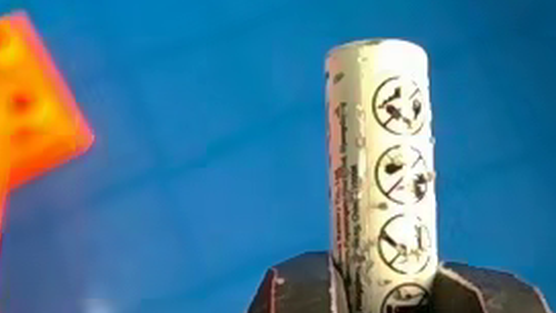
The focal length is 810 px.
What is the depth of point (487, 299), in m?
0.090
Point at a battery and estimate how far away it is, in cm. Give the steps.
Pixel: (375, 80)
Endpoints: (331, 230), (435, 225)
Apparent size = √((435 - 331)² + (230 - 225)²) = 104 px
True size ≈ 1.4 cm
Distance from the camera = focal length × true size / apparent size = 810 × 1.4 / 104 = 10.9 cm
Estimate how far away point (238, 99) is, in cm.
17.0
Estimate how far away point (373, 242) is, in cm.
10.3
